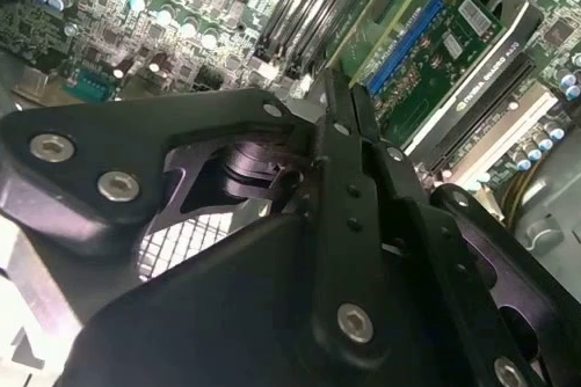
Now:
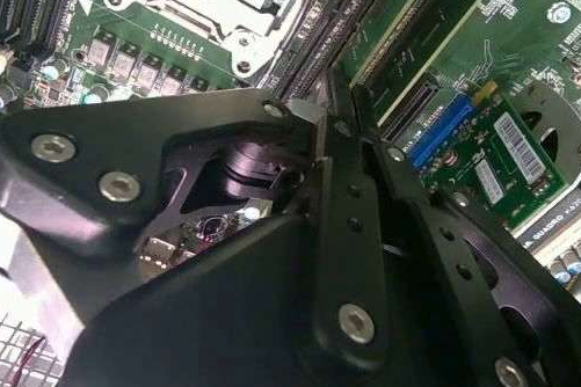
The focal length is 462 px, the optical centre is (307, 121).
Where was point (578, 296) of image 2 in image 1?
[537, 182]
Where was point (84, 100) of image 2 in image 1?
[129, 4]
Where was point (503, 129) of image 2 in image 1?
[465, 9]
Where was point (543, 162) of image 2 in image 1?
[490, 20]
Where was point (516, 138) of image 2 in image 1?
[473, 11]
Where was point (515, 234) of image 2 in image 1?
[470, 76]
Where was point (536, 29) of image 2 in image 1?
out of view
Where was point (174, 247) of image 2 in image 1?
hidden
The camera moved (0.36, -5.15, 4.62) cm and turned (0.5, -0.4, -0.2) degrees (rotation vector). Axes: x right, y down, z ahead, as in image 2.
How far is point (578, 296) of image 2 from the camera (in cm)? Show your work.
Match in image 1: (537, 182)
Lens distortion: small
With the camera's turn undone = (537, 182) rotated by (-0.5, 0.4, 0.2) degrees = (541, 187)
Disparity in y = 187 - 296 = -109 px
Pixels from centre = 187 - 121 = 66 px
Depth = (focal length × move down - pixels from centre × move ahead) / disparity = (462 × (-5.15) - 66 × 4.62) / (-109) = (-2379.3 - 304.92) / (-109) = -2684.22 / (-109) = 24.6 cm
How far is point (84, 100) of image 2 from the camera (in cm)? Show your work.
Match in image 1: (129, 4)
Lens distortion: small
With the camera's turn undone = (129, 4) rotated by (-0.5, 0.4, 0.2) degrees = (133, 8)
Disparity in y = 8 - 100 = -92 px
Pixels from centre = 8 - 121 = -113 px
Depth = (focal length × move down - pixels from centre × move ahead) / disparity = (462 × (-5.15) - (-113) × 4.62) / (-92) = (-2379.3 - (-522.06)) / (-92) = -1857.24 / (-92) = 20.2 cm
